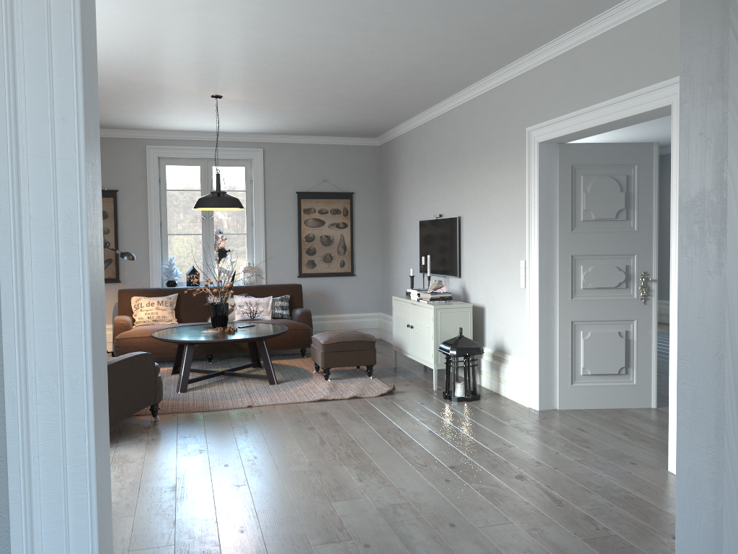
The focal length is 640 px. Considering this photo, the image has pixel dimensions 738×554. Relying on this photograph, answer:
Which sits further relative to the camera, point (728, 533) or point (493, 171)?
point (493, 171)

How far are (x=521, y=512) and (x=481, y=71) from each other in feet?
11.9

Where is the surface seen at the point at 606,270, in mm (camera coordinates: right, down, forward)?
(1836, -21, 4940)

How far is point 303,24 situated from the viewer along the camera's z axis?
4.14 metres

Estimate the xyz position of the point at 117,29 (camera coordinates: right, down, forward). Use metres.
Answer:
(-1.66, -1.60, 4.20)

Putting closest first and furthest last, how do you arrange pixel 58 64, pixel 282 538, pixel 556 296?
1. pixel 58 64
2. pixel 282 538
3. pixel 556 296

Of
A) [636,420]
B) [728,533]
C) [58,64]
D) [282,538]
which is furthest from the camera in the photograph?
[636,420]

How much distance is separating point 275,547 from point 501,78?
4.13m

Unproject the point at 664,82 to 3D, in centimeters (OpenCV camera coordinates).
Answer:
(165, -106, 356)

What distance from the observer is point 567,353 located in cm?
498

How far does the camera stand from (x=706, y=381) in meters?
1.66

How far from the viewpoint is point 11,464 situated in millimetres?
1068

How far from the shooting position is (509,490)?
11.1ft

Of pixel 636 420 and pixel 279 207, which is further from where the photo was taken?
pixel 279 207

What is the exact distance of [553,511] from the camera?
3122mm

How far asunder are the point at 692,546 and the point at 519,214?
371 cm

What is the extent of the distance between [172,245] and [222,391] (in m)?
3.01

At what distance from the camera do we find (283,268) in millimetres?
8472

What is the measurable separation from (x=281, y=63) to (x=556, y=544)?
12.8 ft

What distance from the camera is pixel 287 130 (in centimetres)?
802

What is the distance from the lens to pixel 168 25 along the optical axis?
413 centimetres

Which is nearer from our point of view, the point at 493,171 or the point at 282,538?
the point at 282,538

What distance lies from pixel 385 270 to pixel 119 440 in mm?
4849
